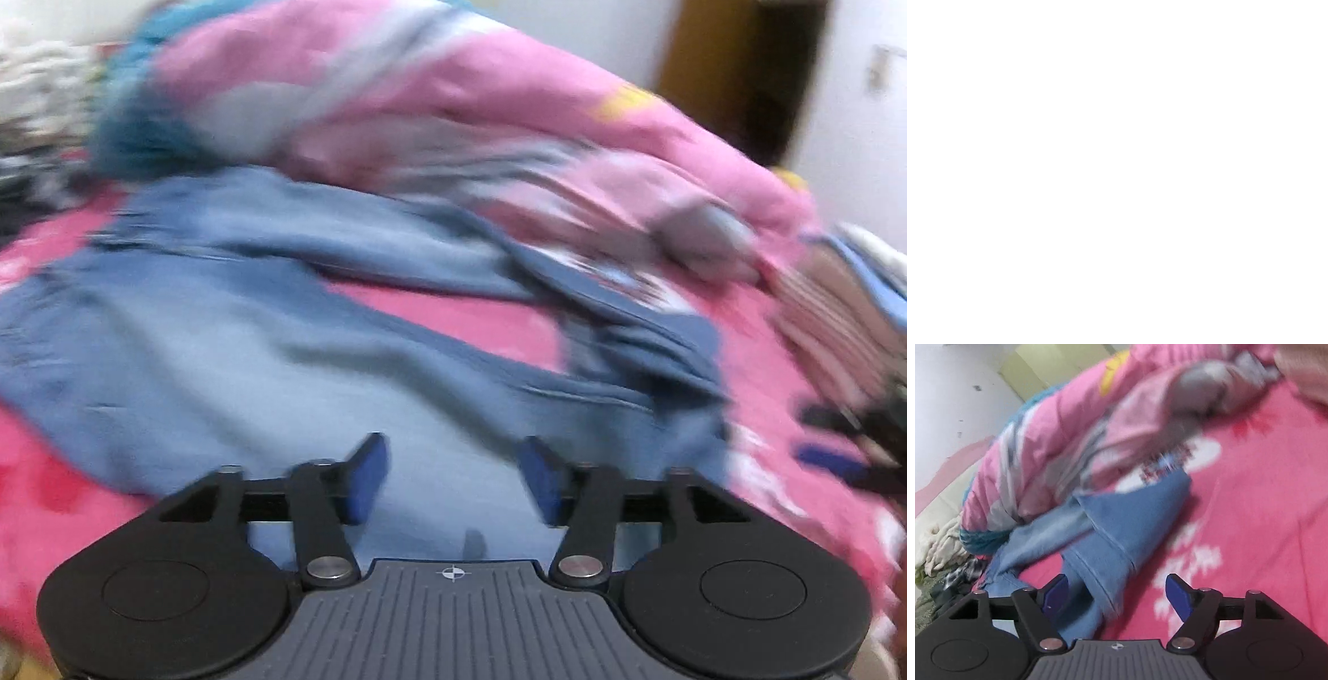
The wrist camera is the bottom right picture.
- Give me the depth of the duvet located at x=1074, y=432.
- ~540 mm
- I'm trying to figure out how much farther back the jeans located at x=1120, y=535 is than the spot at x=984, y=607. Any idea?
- ~174 mm
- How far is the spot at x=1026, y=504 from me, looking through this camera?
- ~604 mm
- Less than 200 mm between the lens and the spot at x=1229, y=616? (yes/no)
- yes
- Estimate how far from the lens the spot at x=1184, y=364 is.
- ~378 mm
